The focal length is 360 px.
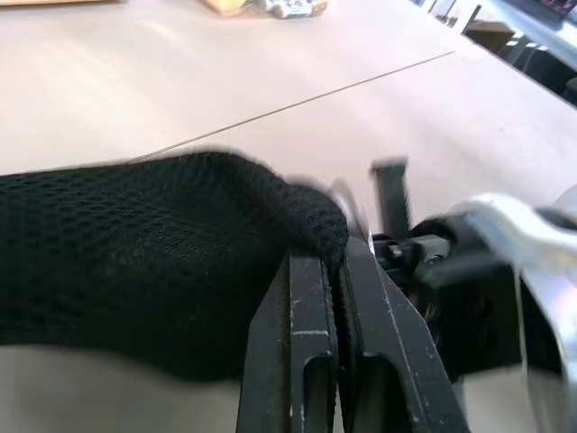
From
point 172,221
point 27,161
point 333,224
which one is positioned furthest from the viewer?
point 27,161

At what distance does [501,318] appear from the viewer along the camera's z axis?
0.104m

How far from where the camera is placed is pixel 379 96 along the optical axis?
1.102 ft

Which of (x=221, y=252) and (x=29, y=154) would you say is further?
(x=29, y=154)

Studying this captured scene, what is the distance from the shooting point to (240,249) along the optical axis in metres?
0.098

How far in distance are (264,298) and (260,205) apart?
1.48 inches

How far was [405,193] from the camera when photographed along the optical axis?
6.28 inches

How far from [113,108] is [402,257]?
0.611 feet

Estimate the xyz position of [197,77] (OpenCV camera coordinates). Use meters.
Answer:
(-0.066, -0.103, 0.258)

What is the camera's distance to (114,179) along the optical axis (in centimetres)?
11.8

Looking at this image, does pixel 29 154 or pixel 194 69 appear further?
pixel 194 69

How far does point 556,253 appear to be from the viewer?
9.8 cm

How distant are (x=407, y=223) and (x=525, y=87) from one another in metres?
0.499

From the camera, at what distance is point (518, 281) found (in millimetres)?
100

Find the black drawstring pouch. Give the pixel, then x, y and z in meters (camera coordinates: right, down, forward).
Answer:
(136,253), at (-0.043, 0.010, 0.101)

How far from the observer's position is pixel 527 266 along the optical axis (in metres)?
0.100

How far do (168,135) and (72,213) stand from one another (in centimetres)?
11.6

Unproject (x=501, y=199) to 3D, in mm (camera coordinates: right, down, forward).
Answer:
(71, -6, 118)
